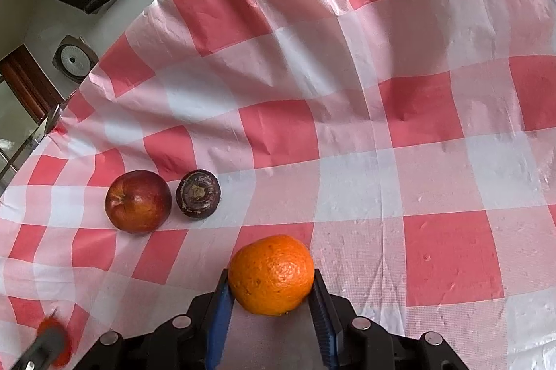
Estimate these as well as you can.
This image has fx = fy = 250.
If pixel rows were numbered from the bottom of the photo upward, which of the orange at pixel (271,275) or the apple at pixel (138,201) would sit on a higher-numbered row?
the apple
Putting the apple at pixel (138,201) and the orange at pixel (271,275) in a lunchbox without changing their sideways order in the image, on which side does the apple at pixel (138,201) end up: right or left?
left
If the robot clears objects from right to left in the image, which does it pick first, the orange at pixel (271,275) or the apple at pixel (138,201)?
the orange
